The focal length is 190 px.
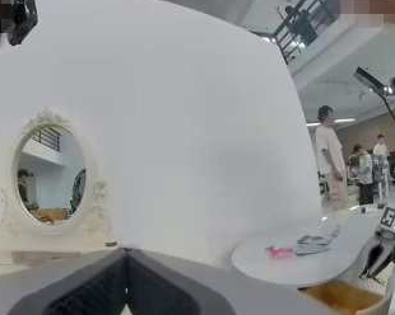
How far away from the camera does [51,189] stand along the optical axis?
83.2 centimetres

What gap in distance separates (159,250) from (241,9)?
6163mm

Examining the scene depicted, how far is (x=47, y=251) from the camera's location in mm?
704

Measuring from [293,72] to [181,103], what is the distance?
3416 millimetres

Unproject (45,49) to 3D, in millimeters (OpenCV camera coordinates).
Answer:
(-949, -748, 894)

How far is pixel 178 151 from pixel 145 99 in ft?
1.18

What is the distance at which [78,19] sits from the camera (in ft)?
3.32

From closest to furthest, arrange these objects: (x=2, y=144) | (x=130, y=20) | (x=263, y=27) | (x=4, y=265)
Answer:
1. (x=4, y=265)
2. (x=2, y=144)
3. (x=130, y=20)
4. (x=263, y=27)

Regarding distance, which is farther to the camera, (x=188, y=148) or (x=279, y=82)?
(x=279, y=82)

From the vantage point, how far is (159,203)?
0.99 m

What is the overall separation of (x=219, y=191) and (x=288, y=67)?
368.6 cm

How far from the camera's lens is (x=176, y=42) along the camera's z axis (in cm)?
121.4

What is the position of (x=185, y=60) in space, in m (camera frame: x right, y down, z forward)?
(-0.051, -0.637, 1.204)

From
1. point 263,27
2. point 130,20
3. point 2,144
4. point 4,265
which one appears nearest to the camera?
point 4,265

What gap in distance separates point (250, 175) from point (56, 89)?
1285 millimetres

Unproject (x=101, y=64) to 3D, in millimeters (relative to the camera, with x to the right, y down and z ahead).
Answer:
(-558, -595, 1008)

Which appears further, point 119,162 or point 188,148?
point 188,148

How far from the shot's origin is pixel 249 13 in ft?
16.07

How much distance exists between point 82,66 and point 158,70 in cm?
48.5

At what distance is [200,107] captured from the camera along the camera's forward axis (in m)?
1.17

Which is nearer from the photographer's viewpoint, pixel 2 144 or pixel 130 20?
pixel 2 144

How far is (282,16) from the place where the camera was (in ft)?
13.99

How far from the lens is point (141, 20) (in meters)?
1.17
